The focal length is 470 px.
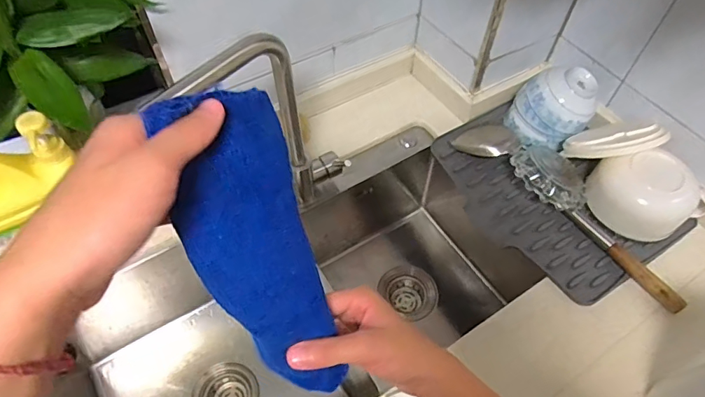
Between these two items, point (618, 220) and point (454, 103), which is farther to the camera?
point (454, 103)

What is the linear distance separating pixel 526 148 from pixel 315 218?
2.054 feet

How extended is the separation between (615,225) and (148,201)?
2.314ft

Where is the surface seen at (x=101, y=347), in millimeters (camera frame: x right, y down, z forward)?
(-414, 246, 786)

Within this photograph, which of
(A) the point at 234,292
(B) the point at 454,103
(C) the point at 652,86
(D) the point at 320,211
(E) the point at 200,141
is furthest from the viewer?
(D) the point at 320,211

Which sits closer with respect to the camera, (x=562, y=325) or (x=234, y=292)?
(x=234, y=292)

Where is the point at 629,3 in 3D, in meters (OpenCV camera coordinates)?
(0.407, -0.288, 0.678)

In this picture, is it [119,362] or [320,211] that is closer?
[119,362]

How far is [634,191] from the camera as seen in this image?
0.671 m

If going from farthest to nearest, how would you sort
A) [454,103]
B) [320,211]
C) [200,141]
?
[320,211]
[454,103]
[200,141]

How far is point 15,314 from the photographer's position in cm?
18.4

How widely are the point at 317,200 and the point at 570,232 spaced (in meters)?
0.406

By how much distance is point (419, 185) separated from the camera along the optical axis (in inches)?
36.91

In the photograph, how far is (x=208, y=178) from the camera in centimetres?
25.5

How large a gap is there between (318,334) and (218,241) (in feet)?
0.375

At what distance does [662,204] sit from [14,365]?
0.758 meters

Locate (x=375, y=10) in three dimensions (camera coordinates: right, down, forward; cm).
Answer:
(3.9, -32.0, 79.2)

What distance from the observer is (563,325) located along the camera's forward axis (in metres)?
0.644

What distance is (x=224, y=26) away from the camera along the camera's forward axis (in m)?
0.655

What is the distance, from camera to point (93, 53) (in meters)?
0.565

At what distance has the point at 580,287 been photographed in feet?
2.206

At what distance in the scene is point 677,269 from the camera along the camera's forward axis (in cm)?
68.2

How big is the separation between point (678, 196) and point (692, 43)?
213 mm
